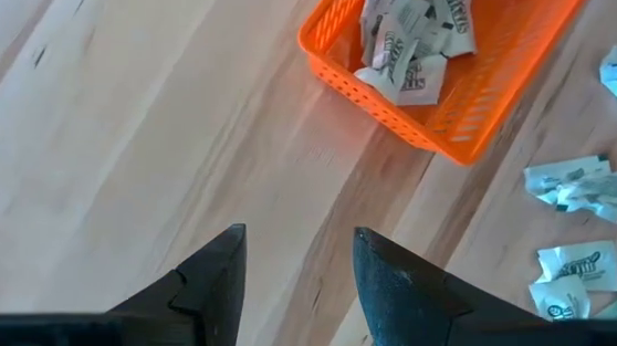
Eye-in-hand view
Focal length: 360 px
gripper needs to line up with the orange bin at x=524, y=10. which way should it move sideways, left or right? -> Right
So the gripper's too close to the packet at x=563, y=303 — which way should it move in the image, up or down? -> Up
Quick one: is the packet right or left of the gripper in the frame? -> Right
Using the packet as the anchor, which vertical direction in the image is the orange bin at x=524, y=10? Answer up or down. -> Up
